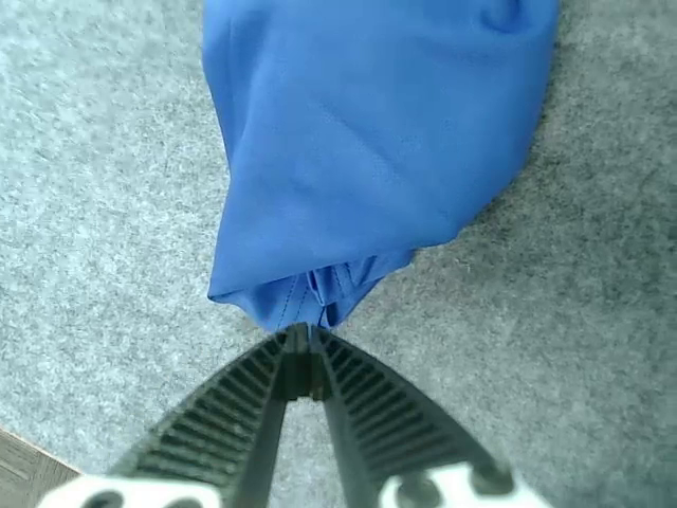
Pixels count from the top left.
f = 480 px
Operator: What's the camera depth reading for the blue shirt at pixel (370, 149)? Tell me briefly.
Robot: Maybe 17.4 cm.
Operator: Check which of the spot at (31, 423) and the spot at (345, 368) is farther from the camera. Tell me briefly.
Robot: The spot at (31, 423).
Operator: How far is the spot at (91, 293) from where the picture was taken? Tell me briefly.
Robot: About 26.6 cm.
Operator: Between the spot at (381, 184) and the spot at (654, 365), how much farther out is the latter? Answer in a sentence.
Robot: The spot at (654, 365) is 3.3 cm farther back.
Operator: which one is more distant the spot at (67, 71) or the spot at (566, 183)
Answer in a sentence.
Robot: The spot at (67, 71) sits farther back.
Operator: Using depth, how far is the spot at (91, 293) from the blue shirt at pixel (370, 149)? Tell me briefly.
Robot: About 18.5 cm apart.
